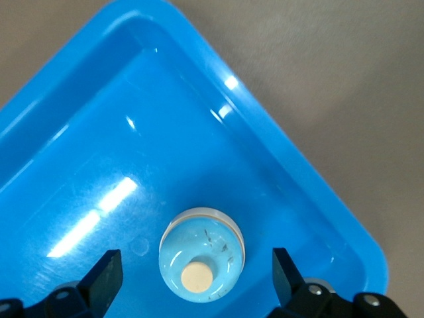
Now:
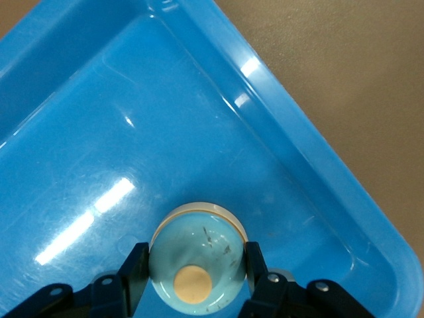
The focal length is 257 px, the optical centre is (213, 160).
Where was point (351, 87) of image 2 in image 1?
[328, 106]
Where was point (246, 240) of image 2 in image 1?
[241, 238]
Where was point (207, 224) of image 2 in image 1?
[207, 227]
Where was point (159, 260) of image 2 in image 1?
[167, 256]
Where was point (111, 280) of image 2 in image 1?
on the gripper
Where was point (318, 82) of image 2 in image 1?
[299, 102]
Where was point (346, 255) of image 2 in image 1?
[326, 249]
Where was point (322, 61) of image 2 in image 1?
[302, 84]
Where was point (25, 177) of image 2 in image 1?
[50, 189]
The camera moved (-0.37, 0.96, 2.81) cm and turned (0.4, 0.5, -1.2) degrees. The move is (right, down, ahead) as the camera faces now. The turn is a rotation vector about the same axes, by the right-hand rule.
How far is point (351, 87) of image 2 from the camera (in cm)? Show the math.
In image 1: (328, 106)
Lens distortion: small
With the camera's turn undone = (328, 106) rotated by (-0.4, -0.5, 1.2) degrees = (326, 110)
Parallax in x = 326 - 351 = -25 px
Pixels from centre = 326 - 213 = 113 px
Depth = (focal length * move right - pixels from centre * move ahead) / parallax = (257 * (-0.37) - 113 * 2.81) / (-25) = (-95.09 - 317.53) / (-25) = -412.62 / (-25) = 16.5 cm
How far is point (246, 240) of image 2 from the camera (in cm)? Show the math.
In image 1: (241, 238)
Lens distortion: small
With the camera's turn undone = (241, 238) rotated by (-0.4, -0.5, 1.2) degrees = (237, 240)
Parallax in x = 237 - 246 = -9 px, too small to triangulate
Depth by eye ~ 15.8 cm
